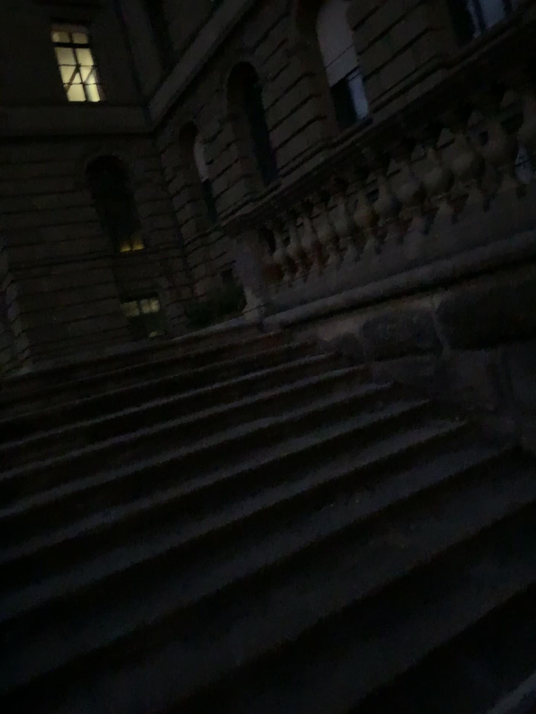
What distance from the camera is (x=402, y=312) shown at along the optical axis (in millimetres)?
4316

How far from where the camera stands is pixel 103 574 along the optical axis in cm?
271

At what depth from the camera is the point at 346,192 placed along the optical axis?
196 inches

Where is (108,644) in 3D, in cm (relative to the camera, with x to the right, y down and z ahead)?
(-62, 117, 234)

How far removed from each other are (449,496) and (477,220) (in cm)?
176

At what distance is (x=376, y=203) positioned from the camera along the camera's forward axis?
4.63 metres

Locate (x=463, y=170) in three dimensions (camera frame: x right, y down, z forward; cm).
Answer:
(129, -117, 387)

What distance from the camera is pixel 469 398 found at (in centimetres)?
392

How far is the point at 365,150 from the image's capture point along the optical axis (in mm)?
4492

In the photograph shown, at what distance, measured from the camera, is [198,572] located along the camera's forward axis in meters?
2.75

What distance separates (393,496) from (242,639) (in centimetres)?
128

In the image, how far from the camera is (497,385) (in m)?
3.75

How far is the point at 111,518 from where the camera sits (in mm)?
3105

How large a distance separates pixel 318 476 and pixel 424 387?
1.25 m

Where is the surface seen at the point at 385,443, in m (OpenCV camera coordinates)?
(0.75, 0.60, 3.75)
